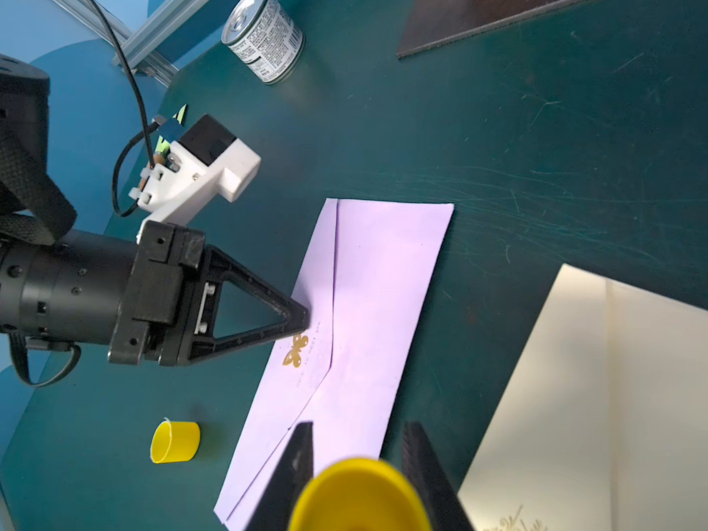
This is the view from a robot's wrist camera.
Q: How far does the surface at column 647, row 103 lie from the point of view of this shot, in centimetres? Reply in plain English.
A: Looking through the camera, the surface at column 647, row 103 is about 17 cm away.
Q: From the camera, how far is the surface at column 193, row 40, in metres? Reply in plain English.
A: The distance from the camera to the surface at column 193, row 40 is 0.60 m.
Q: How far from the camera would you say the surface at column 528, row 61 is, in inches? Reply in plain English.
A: In this image, the depth of the surface at column 528, row 61 is roughly 8 in.
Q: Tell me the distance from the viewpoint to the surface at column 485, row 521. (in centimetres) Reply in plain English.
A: Relative to the camera, the surface at column 485, row 521 sits at a depth of 15 cm.
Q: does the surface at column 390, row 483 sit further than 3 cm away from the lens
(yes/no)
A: Yes.
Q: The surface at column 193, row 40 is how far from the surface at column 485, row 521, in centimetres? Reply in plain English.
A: A string stretched from the surface at column 485, row 521 to the surface at column 193, row 40 would measure 75 cm.
